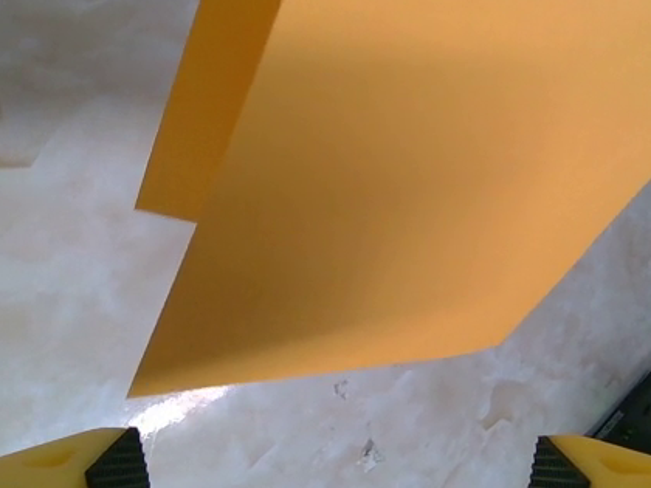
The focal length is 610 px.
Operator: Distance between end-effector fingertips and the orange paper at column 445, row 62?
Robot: Approx. 0.061m
